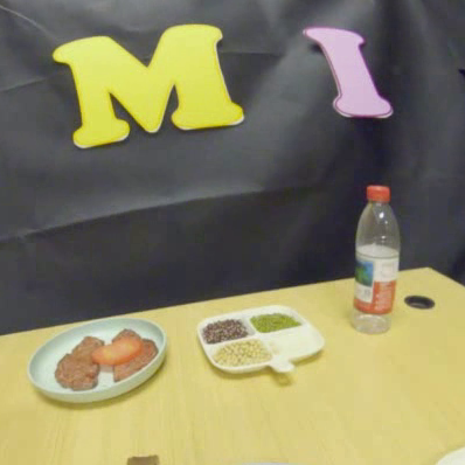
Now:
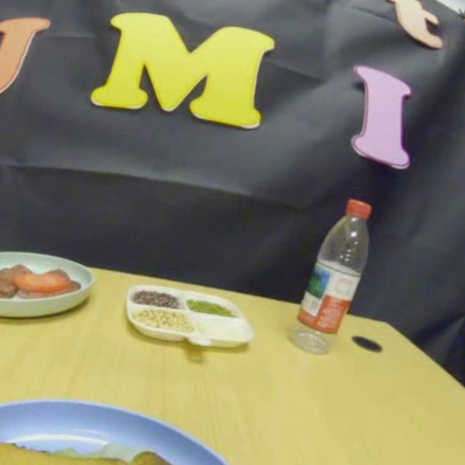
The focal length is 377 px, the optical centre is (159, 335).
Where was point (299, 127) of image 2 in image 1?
[282, 107]
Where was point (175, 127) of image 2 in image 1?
[168, 146]
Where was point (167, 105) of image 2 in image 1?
[150, 126]
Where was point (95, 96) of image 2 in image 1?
[77, 139]
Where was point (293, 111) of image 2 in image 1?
[269, 93]
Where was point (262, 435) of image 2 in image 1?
[367, 440]
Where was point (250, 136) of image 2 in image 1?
[240, 130]
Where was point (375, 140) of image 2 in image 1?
[354, 97]
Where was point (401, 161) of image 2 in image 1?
[384, 110]
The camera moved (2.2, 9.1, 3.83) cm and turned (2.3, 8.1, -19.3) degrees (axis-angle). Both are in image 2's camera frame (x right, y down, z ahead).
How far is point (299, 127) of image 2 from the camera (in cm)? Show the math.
In image 1: (282, 107)
Lens distortion: too large to triangulate
Depth ≈ 64.2 cm
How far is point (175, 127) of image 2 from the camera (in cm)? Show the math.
In image 1: (168, 146)
Lens distortion: too large to triangulate
Depth ≈ 64.6 cm
